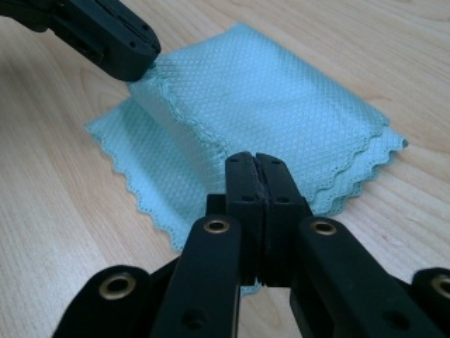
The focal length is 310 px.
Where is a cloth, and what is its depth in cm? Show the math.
Pixel: (266, 90)
Endpoints: (156, 223), (316, 70)
Apparent size = sqrt((316 - 156)**2 + (223 - 70)**2) = 221 px
Real size ~ 12.1 cm
Depth = focal length * real size / apparent size = 310 * 12.1 / 221 = 17.0 cm
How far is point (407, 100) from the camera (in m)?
0.18
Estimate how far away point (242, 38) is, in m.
0.19
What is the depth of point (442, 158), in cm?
15.6
